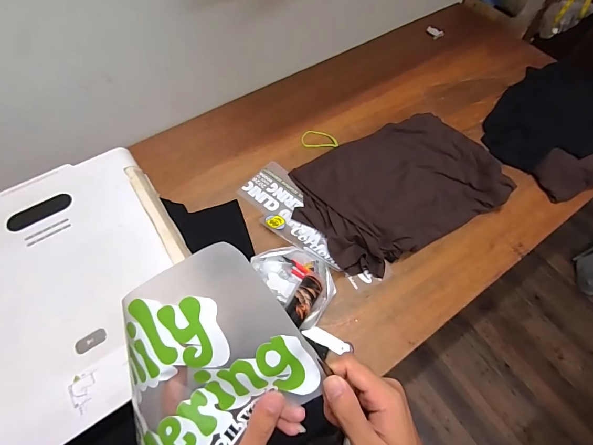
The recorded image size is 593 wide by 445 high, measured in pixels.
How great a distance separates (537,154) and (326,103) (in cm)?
65.1

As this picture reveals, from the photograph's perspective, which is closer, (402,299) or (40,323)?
(40,323)

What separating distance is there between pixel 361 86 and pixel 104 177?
0.870 metres

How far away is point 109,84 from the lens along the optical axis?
0.907 meters

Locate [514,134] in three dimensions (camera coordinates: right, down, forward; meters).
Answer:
(0.663, -0.268, 1.014)

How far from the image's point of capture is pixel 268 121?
1.060 m

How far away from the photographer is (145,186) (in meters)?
0.727

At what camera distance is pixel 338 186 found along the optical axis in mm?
889

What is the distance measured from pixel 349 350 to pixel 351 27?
1147 millimetres

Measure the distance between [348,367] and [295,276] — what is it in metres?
0.522

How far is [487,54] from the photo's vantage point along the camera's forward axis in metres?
1.219

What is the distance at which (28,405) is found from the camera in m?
0.508

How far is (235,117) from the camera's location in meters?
1.078

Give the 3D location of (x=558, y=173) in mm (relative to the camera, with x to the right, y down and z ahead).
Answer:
(708, -133, 901)

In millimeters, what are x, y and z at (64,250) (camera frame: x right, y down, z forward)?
(-448, 54, 642)

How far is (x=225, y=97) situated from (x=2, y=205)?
28.11 inches

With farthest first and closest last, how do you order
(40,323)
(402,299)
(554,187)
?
(554,187) > (402,299) > (40,323)

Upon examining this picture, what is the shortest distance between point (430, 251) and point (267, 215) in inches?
16.92

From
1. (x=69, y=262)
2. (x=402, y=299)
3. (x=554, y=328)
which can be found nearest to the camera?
(x=69, y=262)

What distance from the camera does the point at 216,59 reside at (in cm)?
108.6

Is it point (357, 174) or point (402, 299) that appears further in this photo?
point (357, 174)

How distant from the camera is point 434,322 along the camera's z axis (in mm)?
764

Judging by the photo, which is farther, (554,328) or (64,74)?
(554,328)
